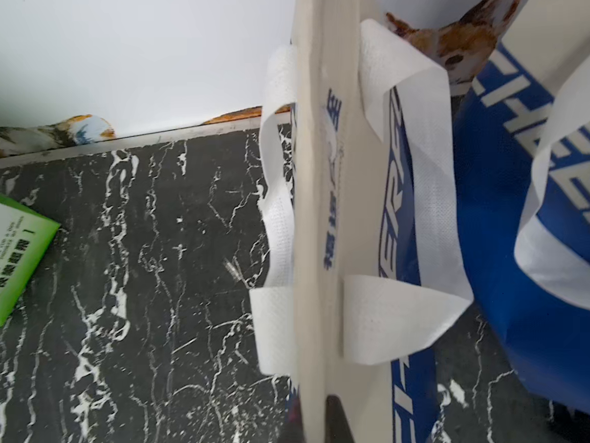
How far back from the spot at (572, 151) is the spot at (159, 442) along the optical axis? Answer in a sentence.

The front-to-back separation from the spot at (572, 151) back to the spot at (159, 442) is 17 cm.

Give me the range from the camera to the spot at (267, 28). Answer in a sentence.

The estimated depth of the spot at (267, 28) from the camera is 31 cm.

depth of the spot at (226, 324) relative to the spot at (484, 441), how much more
Answer in a sentence.

Behind the spot at (484, 441), at a greater camera distance, sits the spot at (226, 324), by 8 cm.

For the spot at (19, 423) and the spot at (569, 354), how much farther from the camera is the first? Answer in a sentence.

Subtracting the depth of the spot at (569, 354) from that of the spot at (19, 423) gives 18 cm.

how far away is the spot at (267, 28) from the spot at (226, 324)
Answer in a sentence.

The real-world distance between the spot at (226, 324) and the spot at (267, 28) is approximately 27 cm.

